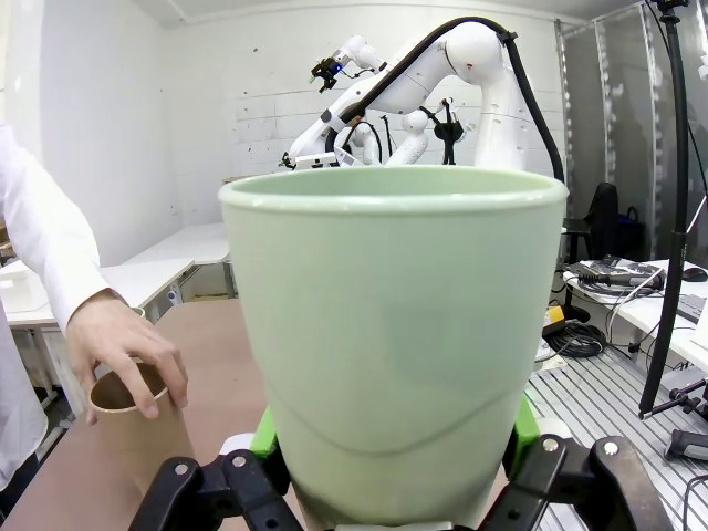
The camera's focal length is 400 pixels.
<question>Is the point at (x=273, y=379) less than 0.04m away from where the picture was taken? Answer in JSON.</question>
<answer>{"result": false}</answer>
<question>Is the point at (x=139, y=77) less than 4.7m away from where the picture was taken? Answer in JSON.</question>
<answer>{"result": true}</answer>
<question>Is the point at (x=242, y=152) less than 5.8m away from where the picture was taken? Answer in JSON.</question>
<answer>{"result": true}</answer>
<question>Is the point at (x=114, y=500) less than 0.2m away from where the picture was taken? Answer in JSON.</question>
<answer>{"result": false}</answer>
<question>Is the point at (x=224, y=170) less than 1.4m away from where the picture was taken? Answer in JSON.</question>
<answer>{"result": false}</answer>
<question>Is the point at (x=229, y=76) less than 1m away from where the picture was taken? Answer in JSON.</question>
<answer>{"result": false}</answer>
